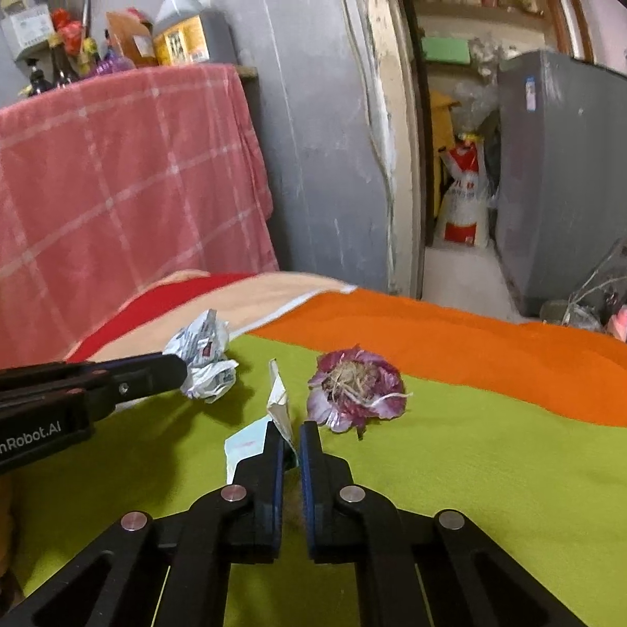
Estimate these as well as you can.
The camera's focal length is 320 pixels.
Q: Quick check: width of the onion scrap? (Unit: centimeters) Use a full sentence.
A: To grasp the onion scrap, the gripper must open about 5.1 centimeters.
Q: camera to the onion scrap distance pls
(Unit: centimeters) Use a full sentence.
A: In camera coordinates, the onion scrap has a depth of 14.8 centimeters.
Q: Based on this photo, what's the distance between the green cloth @ (498, 469) and the onion scrap @ (354, 391)? (Unit: centimeters) Use a full sentence.
A: The onion scrap lies at a distance from the green cloth of about 7.8 centimeters.
